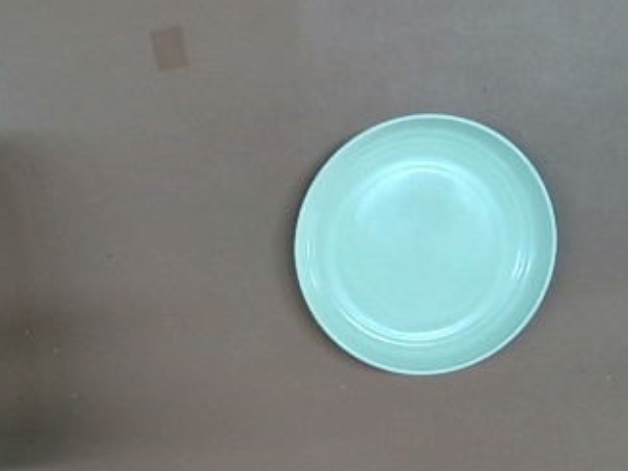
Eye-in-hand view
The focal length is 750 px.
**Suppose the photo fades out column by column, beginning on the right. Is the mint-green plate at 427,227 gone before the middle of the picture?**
yes

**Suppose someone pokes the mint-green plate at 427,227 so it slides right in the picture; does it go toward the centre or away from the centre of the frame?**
away from the centre

